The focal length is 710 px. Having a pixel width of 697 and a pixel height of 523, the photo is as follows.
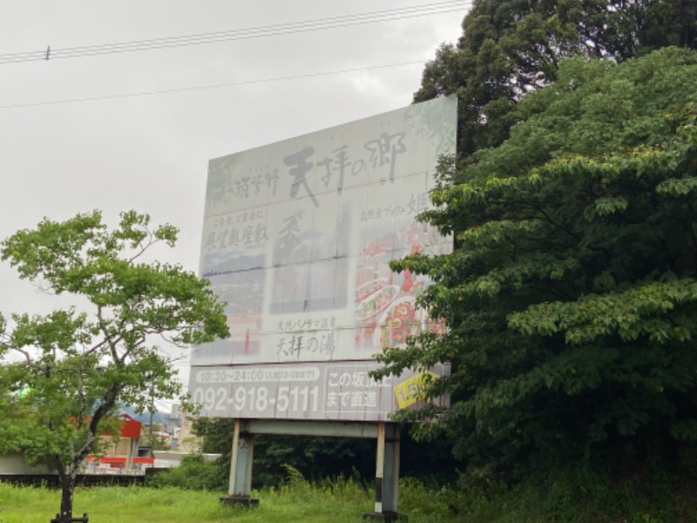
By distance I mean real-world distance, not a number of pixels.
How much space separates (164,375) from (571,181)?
6.77 m

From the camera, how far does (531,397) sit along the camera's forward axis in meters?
10.8

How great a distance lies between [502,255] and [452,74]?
1004 centimetres

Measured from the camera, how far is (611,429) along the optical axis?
11148 millimetres

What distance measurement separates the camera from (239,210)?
17.3 m

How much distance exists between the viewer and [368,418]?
542 inches

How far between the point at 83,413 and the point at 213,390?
5.85m

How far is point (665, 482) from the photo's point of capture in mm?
10539

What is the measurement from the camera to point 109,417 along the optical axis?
38.5 feet

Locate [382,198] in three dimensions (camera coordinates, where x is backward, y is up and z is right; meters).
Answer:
(-14.65, 1.30, 0.69)

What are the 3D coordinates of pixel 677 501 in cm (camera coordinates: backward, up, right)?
(-1040, -350, 480)

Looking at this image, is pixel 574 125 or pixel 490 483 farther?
pixel 490 483

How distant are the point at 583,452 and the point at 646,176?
442 cm

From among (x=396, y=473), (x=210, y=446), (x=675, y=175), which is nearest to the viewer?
(x=675, y=175)

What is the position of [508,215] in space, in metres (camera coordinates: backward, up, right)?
(-10.66, 0.68, 2.39)

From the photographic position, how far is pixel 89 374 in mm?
10953

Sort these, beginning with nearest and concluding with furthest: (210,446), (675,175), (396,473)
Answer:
(675,175), (396,473), (210,446)

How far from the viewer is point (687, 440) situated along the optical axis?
1051 centimetres

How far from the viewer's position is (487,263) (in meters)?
10.6

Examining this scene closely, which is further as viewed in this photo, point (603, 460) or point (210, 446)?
point (210, 446)

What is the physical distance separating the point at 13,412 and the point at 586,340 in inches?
356

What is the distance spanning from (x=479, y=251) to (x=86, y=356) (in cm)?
617

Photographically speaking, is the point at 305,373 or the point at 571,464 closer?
the point at 571,464
